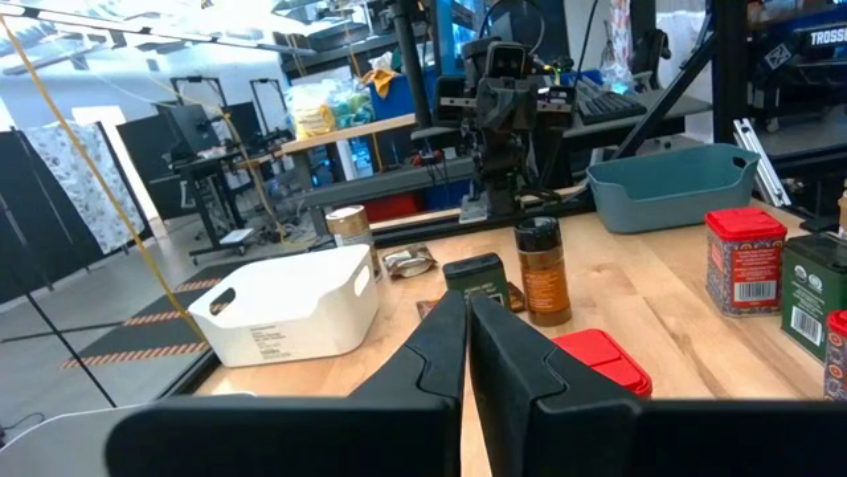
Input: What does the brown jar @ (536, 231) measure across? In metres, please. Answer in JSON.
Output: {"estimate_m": 0.042}
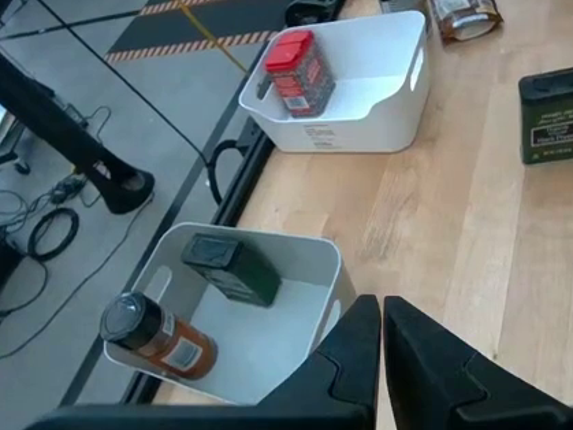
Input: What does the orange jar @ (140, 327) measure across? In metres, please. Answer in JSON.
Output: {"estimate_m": 0.041}
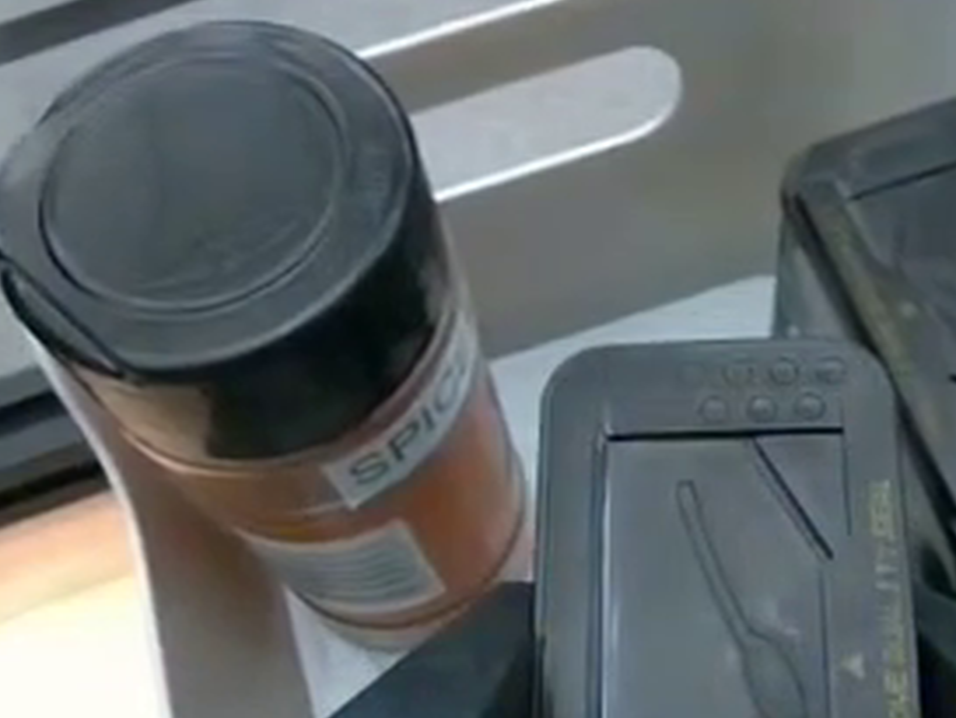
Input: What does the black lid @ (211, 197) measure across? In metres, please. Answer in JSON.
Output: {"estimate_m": 0.045}
